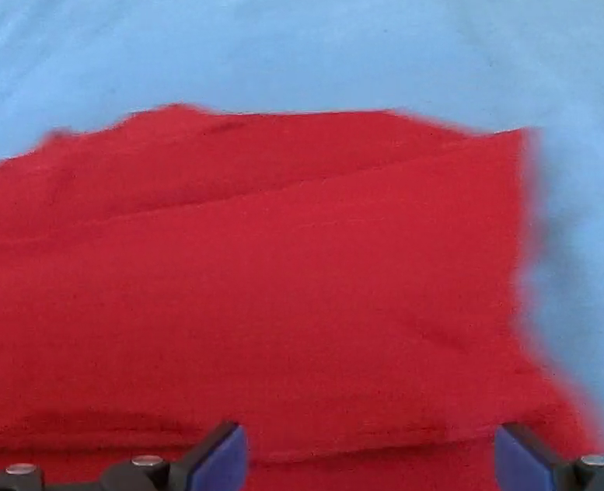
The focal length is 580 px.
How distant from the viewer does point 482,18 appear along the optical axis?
382mm

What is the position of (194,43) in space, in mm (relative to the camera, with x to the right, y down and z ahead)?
(-84, -155, 425)

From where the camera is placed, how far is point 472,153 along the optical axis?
0.873 ft

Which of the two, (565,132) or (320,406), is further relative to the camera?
(565,132)

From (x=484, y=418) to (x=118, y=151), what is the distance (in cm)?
24.5

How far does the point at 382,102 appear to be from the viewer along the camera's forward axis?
319 mm

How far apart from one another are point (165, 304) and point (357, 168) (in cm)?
10.8

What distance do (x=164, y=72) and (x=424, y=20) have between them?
187 mm

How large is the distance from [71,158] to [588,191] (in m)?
0.28

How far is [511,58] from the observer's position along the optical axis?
33.4 cm

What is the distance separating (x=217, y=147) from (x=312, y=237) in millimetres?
92

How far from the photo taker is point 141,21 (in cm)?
48.9

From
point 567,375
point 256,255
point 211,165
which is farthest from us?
point 211,165

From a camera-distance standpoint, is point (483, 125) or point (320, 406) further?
point (483, 125)

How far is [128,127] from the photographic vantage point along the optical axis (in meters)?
0.34

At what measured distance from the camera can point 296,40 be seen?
397 mm

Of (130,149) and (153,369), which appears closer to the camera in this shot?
(153,369)

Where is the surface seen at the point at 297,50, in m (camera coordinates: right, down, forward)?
(-0.005, -0.134, 0.385)

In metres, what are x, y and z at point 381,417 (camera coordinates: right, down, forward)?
(0.025, 0.055, 0.179)

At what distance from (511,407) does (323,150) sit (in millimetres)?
158

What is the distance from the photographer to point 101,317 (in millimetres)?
229

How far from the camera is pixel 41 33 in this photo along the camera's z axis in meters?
0.53

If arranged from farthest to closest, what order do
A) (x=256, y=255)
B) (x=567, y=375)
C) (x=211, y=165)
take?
(x=211, y=165)
(x=256, y=255)
(x=567, y=375)
